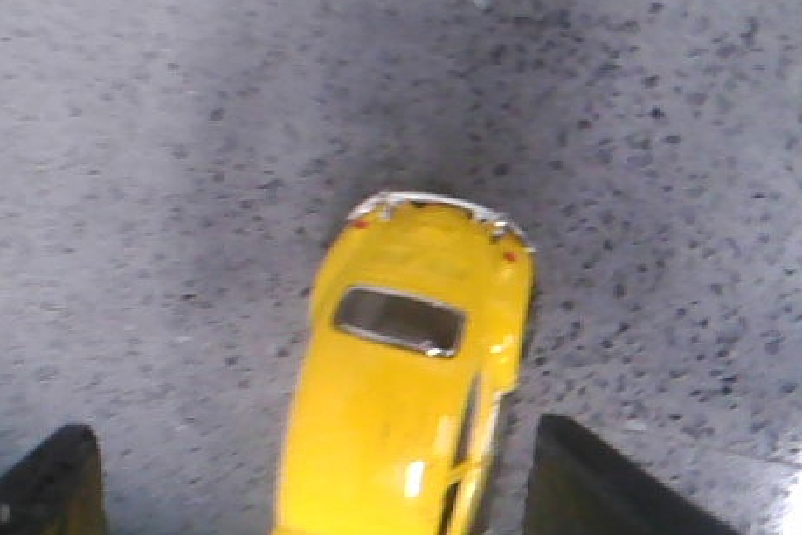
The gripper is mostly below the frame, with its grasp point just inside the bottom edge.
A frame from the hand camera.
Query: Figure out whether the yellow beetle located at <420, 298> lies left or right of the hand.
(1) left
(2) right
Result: 2
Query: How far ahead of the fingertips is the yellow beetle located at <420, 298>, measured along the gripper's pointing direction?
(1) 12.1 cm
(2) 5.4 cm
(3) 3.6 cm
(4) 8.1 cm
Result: 2
